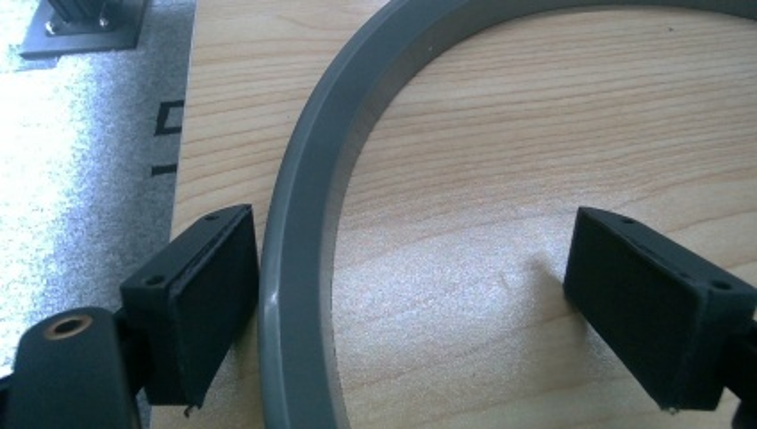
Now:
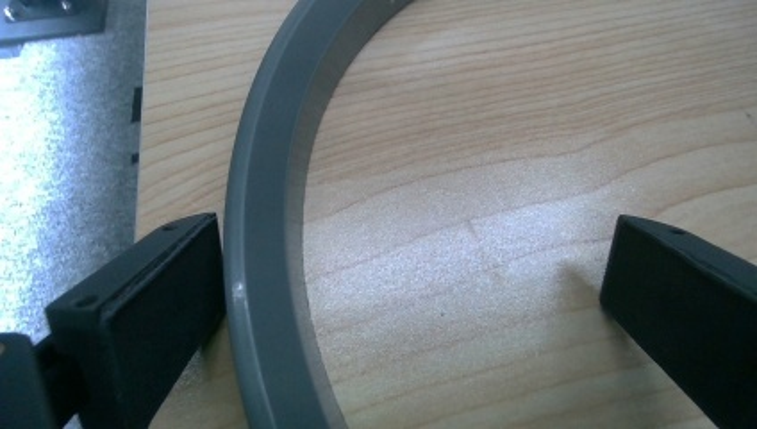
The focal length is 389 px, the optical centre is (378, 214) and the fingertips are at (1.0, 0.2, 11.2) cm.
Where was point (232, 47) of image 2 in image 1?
[272, 86]
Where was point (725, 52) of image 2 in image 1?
out of view
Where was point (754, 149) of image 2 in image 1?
out of view
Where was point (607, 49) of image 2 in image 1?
[645, 105]
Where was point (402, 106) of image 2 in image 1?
[437, 153]
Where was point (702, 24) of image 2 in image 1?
[741, 84]
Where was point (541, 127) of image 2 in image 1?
[577, 183]
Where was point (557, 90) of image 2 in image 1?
[594, 145]
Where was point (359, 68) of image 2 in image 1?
[395, 113]
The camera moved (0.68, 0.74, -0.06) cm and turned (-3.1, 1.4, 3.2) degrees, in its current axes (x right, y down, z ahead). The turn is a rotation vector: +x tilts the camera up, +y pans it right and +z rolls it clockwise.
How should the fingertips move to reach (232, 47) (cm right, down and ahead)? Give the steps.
In image 1: (272, 86)
Lens distortion: small
With the camera's turn undone = (272, 86) rotated by (3.1, -1.4, -3.2) degrees = (252, 68)
Parallax in y = 68 - 47 = 21 px
Pixels from centre = 68 - 214 = -146 px
Depth = (focal length × move down - pixels from centre × move ahead) / parallax = (389 × 0.74 - (-146) × (-0.06)) / 21 = (287.86 - 8.76) / 21 = 279.1 / 21 = 13.3 cm
Right of the camera = (x - centre x) × depth / focal length = (232 - 378) × 13.3 / 389 = -5.0 cm
Down from the camera = (y - centre y) × depth / focal length = (47 - 214) × 13.3 / 389 = -5.7 cm
From the fingertips = (right, down, depth) - fingertips = (-5.0, -5.7, 13.3) - (1.0, 0.2, 11.2) = (-6.0, -5.9, 2.1) cm
Is that point where the fingertips would close? no
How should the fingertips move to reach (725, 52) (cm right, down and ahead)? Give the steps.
In image 1: out of view, so can't triangulate
Estimated depth ≈ 13.2 cm
Right of the camera = (x - centre x) × depth / focal length = (725 - 378) × 13.2 / 389 = 11.8 cm
Down from the camera = (y - centre y) × depth / focal length = (52 - 214) × 13.2 / 389 = -5.5 cm
From the fingertips = (right, down, depth) - fingertips = (11.8, -5.5, 13.2) - (1.0, 0.2, 11.2) = (10.8, -5.7, 2.0) cm
Is that point where the fingertips would close? no
